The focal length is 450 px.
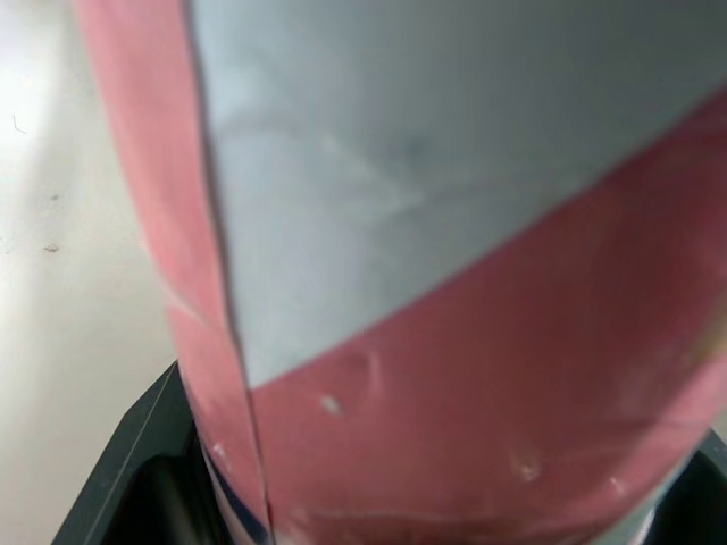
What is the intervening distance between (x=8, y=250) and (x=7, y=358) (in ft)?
0.106

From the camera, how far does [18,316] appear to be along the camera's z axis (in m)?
0.122

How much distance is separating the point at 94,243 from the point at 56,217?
17 mm

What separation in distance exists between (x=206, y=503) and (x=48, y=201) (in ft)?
0.362

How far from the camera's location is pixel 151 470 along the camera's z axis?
63 millimetres

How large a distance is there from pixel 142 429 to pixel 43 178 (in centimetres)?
10.4

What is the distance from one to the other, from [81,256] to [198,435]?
8.4 centimetres

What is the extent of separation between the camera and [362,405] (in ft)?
0.203

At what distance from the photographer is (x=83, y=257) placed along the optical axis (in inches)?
4.92

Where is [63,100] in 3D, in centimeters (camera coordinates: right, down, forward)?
(-9.7, -5.5, 14.1)

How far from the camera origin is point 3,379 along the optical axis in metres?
0.117

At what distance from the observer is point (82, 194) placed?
0.429 feet

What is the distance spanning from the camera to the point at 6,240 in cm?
13.0

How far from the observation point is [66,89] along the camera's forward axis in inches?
5.60

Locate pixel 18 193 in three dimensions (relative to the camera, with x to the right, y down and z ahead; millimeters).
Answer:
(-106, -24, 134)

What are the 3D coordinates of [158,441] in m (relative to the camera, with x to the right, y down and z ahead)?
(-0.031, 0.025, 0.066)

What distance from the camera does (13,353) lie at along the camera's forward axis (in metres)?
0.119
